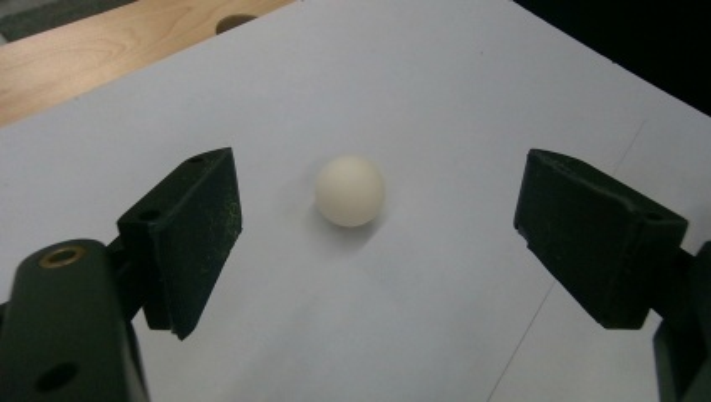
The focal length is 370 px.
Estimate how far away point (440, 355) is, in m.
0.189
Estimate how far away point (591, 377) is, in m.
0.198
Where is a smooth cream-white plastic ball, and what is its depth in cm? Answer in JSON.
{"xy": [349, 181], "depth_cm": 19.1}
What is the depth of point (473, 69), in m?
0.323
